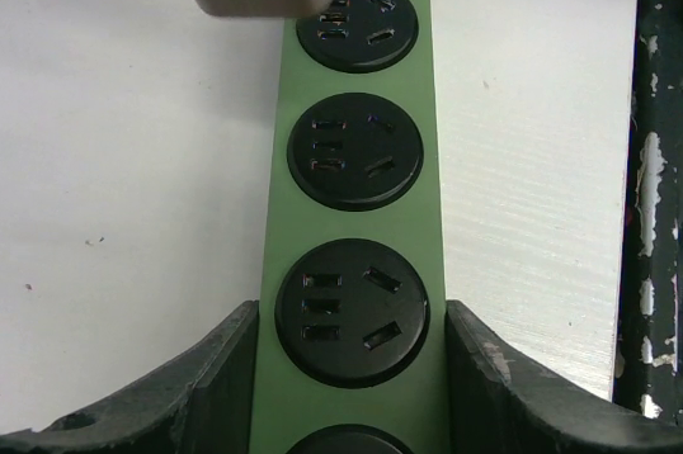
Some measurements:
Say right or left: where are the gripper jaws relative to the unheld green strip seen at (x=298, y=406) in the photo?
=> Right.
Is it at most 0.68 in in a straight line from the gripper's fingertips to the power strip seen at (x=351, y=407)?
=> No.
